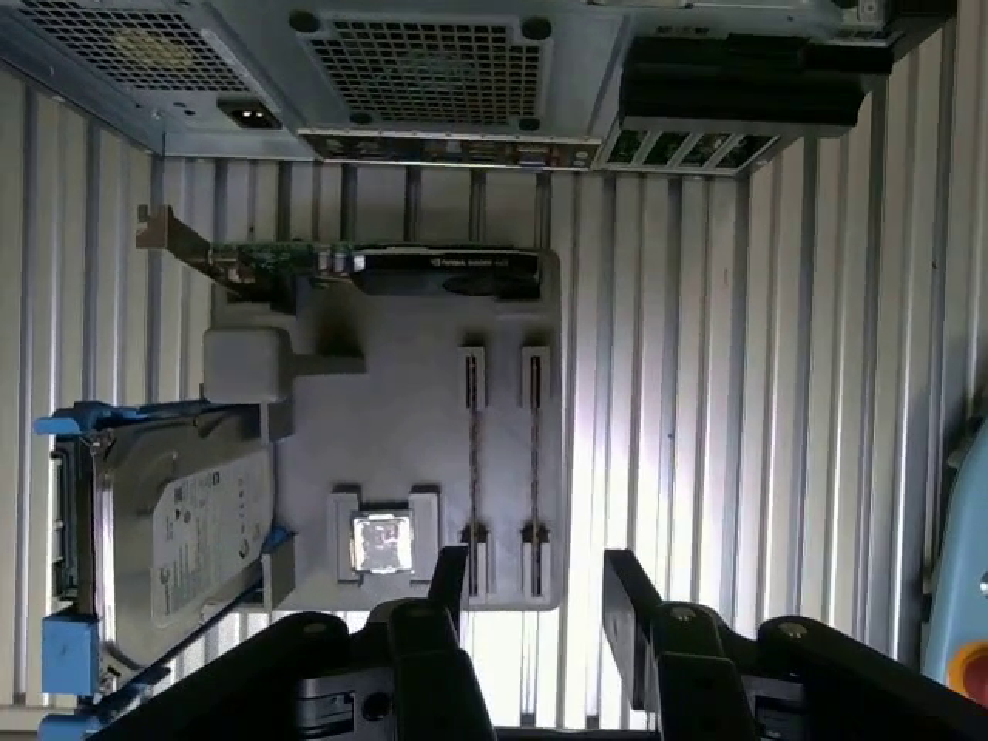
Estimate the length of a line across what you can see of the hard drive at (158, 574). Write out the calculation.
Actual span ≈ 10.1 cm
Edges: (155, 663), (166, 414)
Apparent span = sqrt((166 - 155)^2 + (663 - 414)^2) = 249 px
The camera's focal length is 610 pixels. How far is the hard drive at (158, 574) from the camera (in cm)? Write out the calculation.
Depth = focal length * actual span / apparent span = 610 * 10.1 / 249 = 24.7 cm
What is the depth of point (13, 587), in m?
0.374
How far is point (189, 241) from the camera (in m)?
0.263
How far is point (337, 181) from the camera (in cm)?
36.4
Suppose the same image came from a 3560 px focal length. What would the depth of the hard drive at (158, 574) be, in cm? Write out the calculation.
Depth = focal length * actual span / apparent span = 3560 * 10.1 / 249 = 144.4 cm
